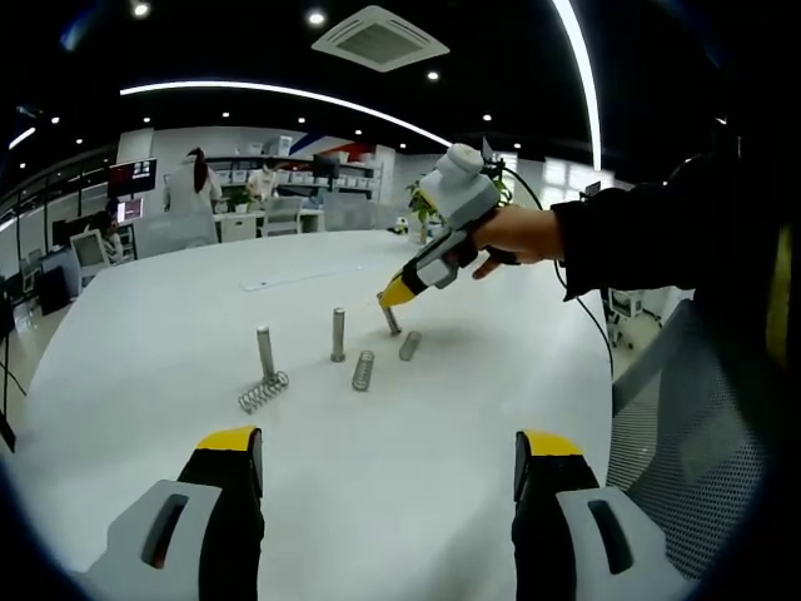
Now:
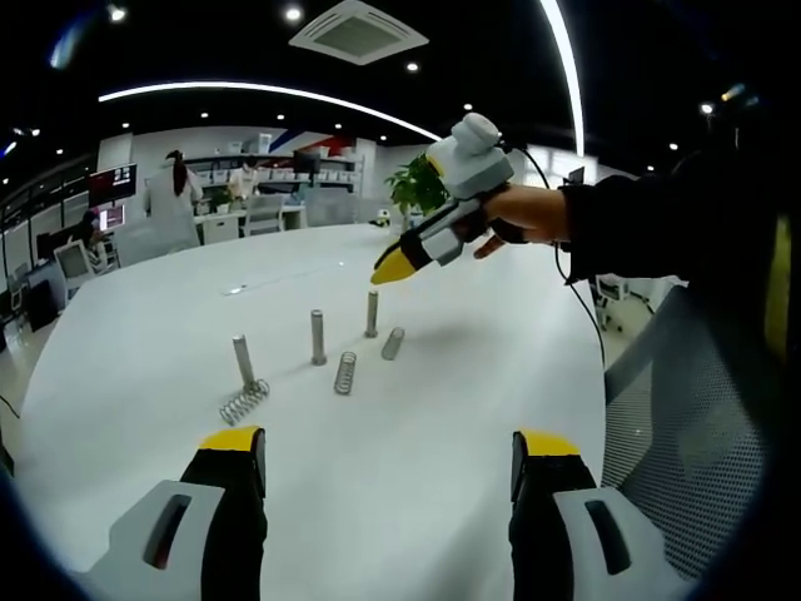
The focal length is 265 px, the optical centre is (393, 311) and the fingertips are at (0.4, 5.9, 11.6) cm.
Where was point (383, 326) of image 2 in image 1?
[402, 327]
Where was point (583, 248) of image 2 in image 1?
[579, 266]
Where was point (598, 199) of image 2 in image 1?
[592, 216]
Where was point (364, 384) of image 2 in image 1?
[380, 383]
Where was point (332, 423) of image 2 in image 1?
[346, 419]
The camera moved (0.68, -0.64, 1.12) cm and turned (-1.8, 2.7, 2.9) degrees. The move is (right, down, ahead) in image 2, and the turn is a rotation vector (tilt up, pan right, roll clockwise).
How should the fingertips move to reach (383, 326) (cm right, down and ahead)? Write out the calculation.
Match in image 1: (402, 327)
Lens distortion: small
With the camera's turn undone = (402, 327) rotated by (1.8, -2.7, -2.9) degrees = (390, 318)
Disparity in y = 318 - 326 = -8 px, too small to triangulate
Estimated depth ~ 35.4 cm
Right of the camera = (x - centre x) * depth / focal length = (383 - 393) * 35.4 / 265 = -1.3 cm
Down from the camera = (y - centre y) * depth / focal length = (326 - 311) * 35.4 / 265 = 2.0 cm
From the fingertips = (right, down, depth) - fingertips = (-1.3, 2.0, 35.4) - (0.4, 5.9, 11.6) = (-1.7, -3.9, 23.8) cm
Between the fingers? no
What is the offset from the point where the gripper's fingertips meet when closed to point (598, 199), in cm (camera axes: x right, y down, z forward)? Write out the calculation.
Match in image 1: (592, 216)
Lens distortion: too large to triangulate
Estimated depth ~ 18.5 cm
Right of the camera ~ 20.2 cm
Down from the camera ~ -11.0 cm
From the fingertips = (right, down, depth) - fingertips = (20.2, -11.0, 18.5) - (0.4, 5.9, 11.6) = (19.8, -16.9, 6.9) cm
Between the fingers? no
